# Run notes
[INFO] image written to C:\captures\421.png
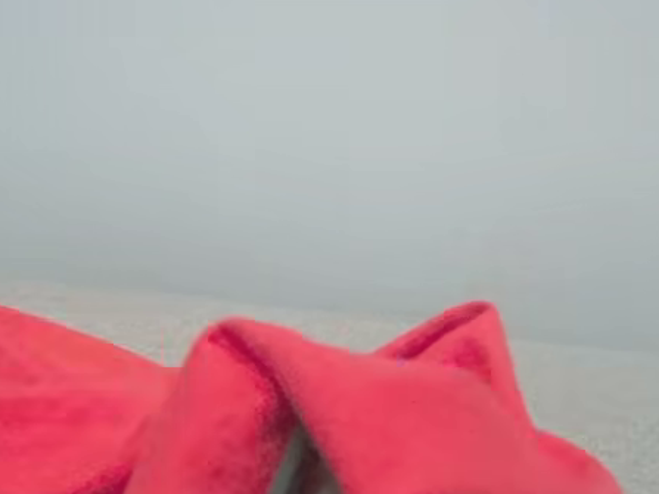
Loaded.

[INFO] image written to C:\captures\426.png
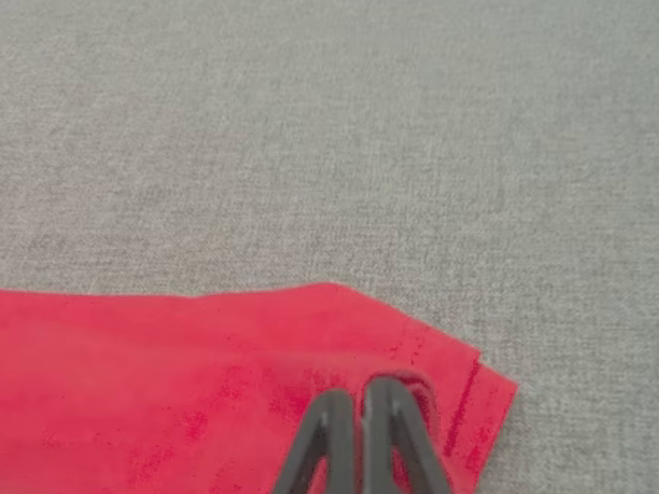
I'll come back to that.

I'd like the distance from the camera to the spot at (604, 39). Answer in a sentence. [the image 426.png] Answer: The depth is 23.3 centimeters.
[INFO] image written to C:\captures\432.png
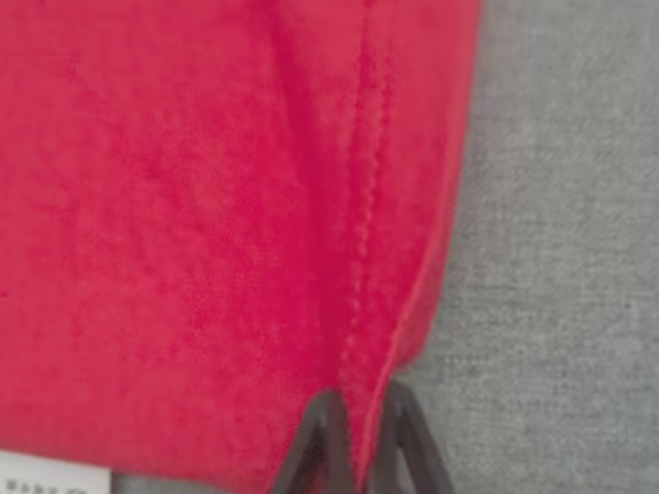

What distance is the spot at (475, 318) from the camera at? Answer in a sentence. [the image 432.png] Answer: It's 10.9 centimeters away.
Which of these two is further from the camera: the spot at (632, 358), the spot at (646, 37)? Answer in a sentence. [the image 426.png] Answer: The spot at (646, 37) is further away.
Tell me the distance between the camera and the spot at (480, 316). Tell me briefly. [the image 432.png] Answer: About 10.9 centimeters from the camera.
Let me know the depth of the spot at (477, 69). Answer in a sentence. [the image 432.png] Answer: The camera is 11.9 centimeters from the spot at (477, 69).
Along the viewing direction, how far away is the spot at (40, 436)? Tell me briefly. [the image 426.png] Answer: Roughly 14.0 centimeters from the viewpoint.
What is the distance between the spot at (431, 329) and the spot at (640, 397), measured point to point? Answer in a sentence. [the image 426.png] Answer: That's roughly 4.6 centimeters.
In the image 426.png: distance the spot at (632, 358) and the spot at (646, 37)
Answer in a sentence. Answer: The distance is about 12.0 centimeters.
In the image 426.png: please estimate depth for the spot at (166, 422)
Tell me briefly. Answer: Around 13.8 centimeters.
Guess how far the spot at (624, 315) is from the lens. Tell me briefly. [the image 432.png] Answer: 10.6 centimeters or so.
